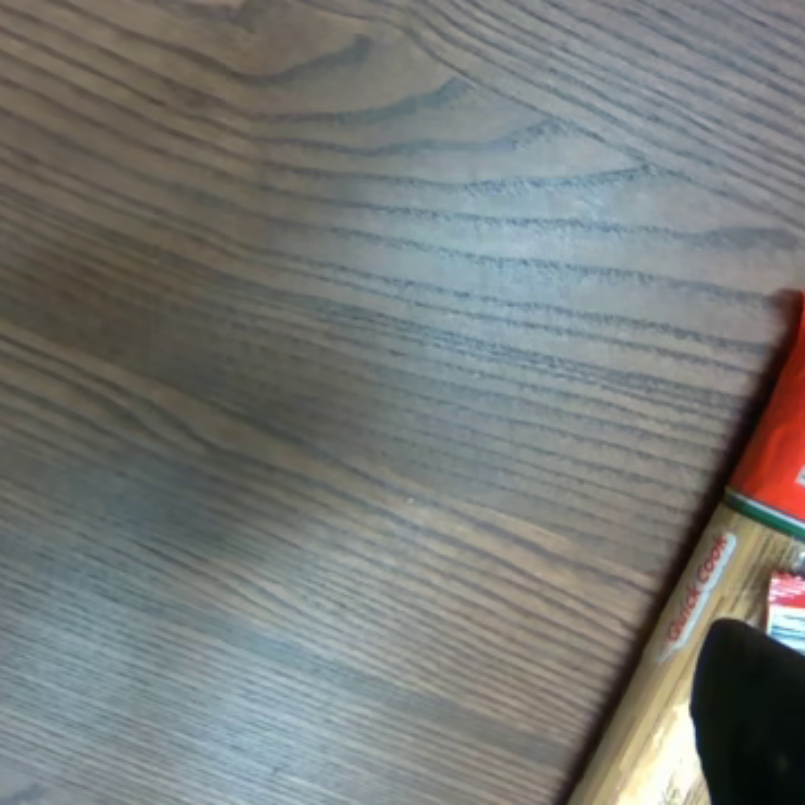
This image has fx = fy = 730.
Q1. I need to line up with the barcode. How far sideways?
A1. 148 mm to the right

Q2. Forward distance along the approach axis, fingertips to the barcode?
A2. ~93 mm

